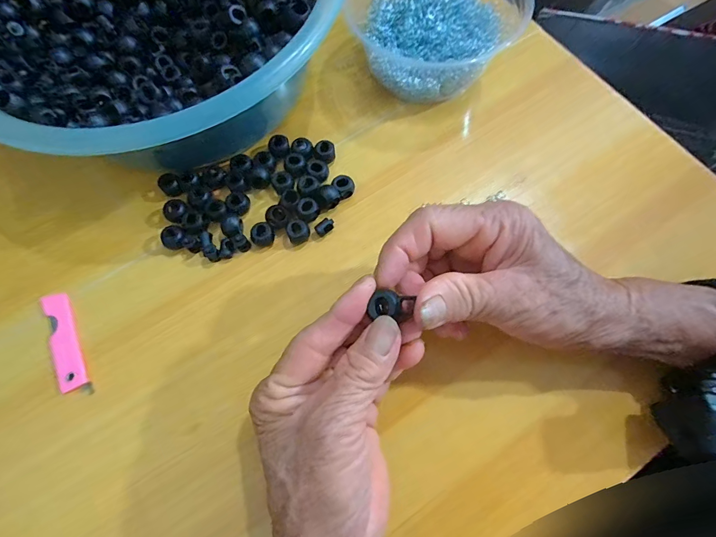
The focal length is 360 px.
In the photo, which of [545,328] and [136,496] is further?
[136,496]

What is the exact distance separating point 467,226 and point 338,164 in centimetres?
14.2

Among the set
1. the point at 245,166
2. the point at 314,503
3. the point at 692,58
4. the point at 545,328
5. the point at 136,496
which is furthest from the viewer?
the point at 692,58

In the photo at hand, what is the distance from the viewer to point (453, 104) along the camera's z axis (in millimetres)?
306

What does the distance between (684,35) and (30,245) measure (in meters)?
0.817

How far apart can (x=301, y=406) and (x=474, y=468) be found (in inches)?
4.74

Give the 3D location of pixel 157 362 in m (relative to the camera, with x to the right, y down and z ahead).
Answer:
(-0.133, 0.063, 0.239)

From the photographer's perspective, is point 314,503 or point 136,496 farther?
point 136,496

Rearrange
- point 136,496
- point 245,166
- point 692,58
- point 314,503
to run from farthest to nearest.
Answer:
point 692,58, point 245,166, point 136,496, point 314,503

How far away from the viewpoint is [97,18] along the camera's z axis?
280 millimetres

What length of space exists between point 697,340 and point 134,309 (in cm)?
34.0

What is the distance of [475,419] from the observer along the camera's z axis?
225 millimetres

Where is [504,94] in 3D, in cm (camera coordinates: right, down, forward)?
(12.6, -14.9, 30.7)

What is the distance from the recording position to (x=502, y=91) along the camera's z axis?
30.8cm

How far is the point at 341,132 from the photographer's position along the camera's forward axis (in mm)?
297

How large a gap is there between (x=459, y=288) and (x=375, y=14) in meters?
0.250

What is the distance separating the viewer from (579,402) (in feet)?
0.745

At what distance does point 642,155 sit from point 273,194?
0.296 metres

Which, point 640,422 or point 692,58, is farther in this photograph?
point 692,58

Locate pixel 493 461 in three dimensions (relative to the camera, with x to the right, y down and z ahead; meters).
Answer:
(0.082, 0.117, 0.217)

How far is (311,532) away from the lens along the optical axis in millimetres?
147

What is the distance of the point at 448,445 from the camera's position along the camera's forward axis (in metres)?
0.222

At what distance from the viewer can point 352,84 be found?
0.316 metres
